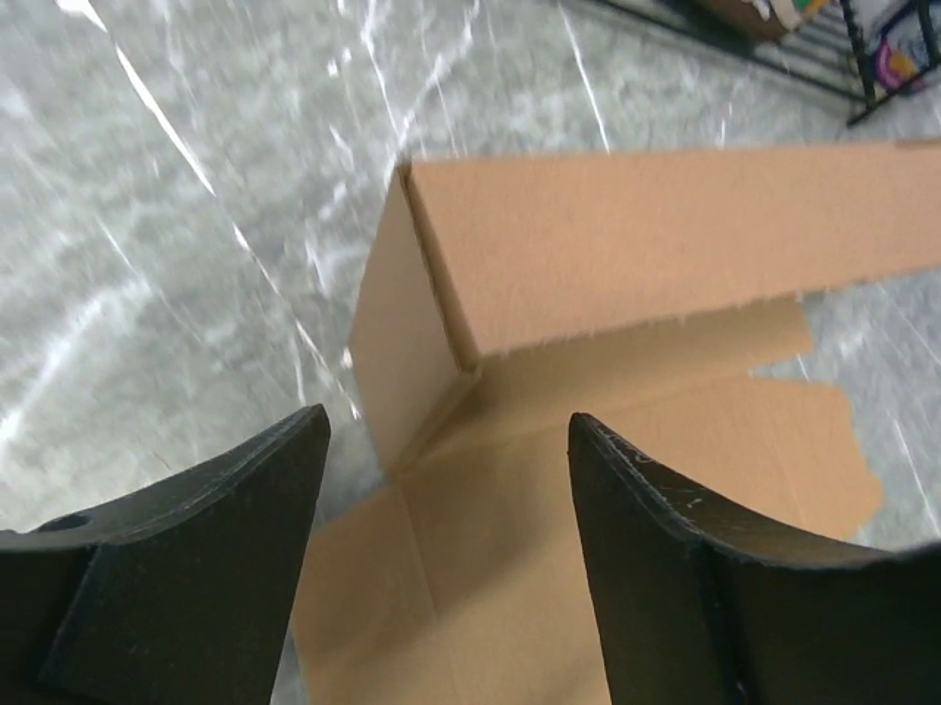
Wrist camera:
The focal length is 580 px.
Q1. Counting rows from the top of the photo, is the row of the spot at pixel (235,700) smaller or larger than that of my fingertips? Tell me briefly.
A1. The row number is larger for the spot at pixel (235,700).

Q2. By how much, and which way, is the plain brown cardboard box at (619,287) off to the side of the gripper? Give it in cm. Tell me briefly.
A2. For the plain brown cardboard box at (619,287): 3.9 centimeters right.

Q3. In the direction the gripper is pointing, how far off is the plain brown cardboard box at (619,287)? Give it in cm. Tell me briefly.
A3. Around 1.0 centimeters to go.

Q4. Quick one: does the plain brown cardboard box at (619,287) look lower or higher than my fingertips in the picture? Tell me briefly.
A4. In the picture, the plain brown cardboard box at (619,287) appears higher than the fingertips.

